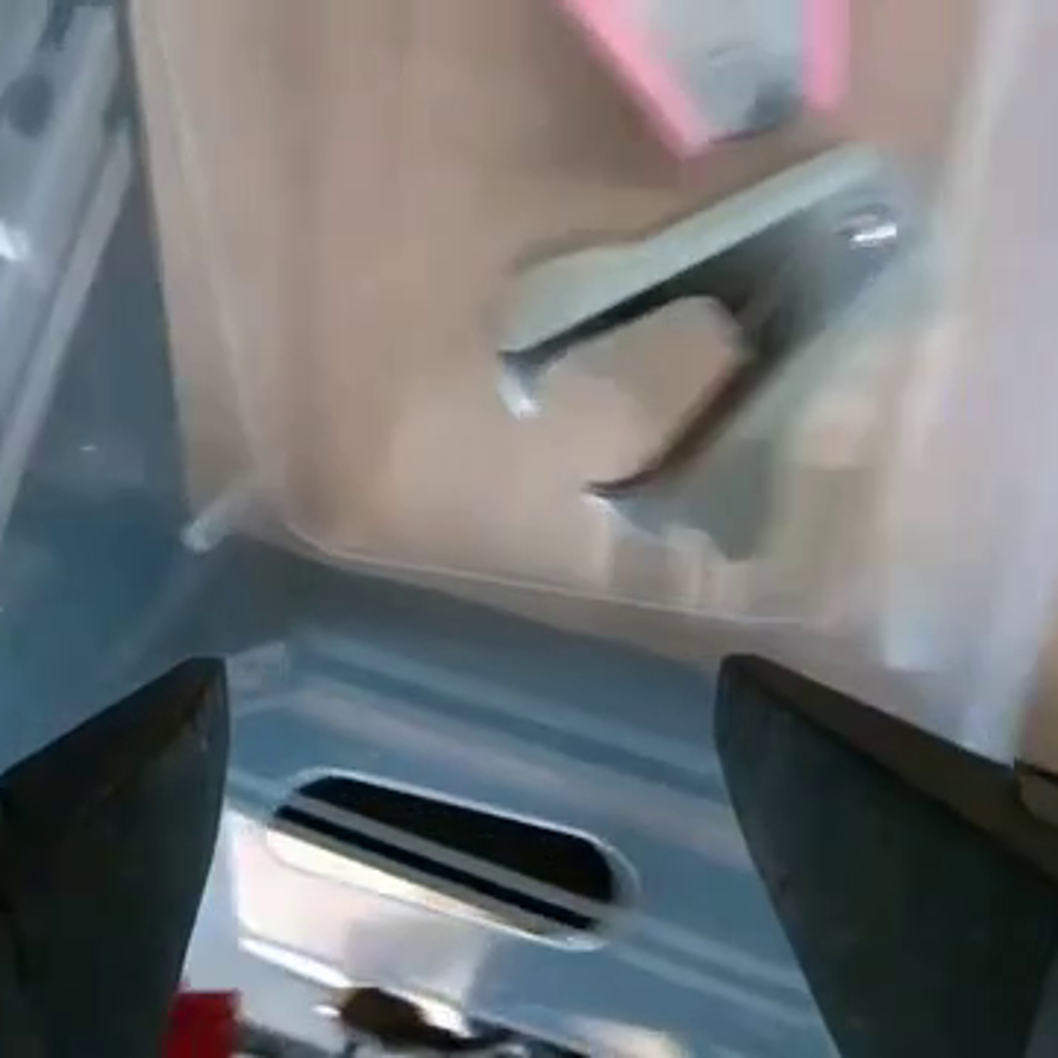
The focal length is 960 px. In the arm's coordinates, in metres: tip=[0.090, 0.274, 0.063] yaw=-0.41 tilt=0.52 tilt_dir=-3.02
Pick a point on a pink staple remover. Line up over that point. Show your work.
Pink staple remover: pixel (727, 63)
Where the gripper would land: (647, 425)
Error right in the picture ~ 0.005 m
Error up in the picture ~ 0.058 m
Picture right, in the arm's axes = (cos(yaw), sin(yaw)) = (cos(-0.41), sin(-0.41)) = (0.917, -0.399)
Picture up, in the arm's axes = (-sin(yaw), cos(yaw)) = (0.399, 0.917)
Move = error right * picture right + error up * picture up = 0.005 * (0.917, -0.399) + 0.058 * (0.399, 0.917) = (0.028, 0.051) m
Target = tip + move = (0.090, 0.274) + (0.028, 0.051) = (0.118, 0.325) m
Length of the move = sqrt(0.028**2 + 0.051**2) = 0.058 m
Lined up already (within 0.02 m)? 0.058 >= 0.02, so no
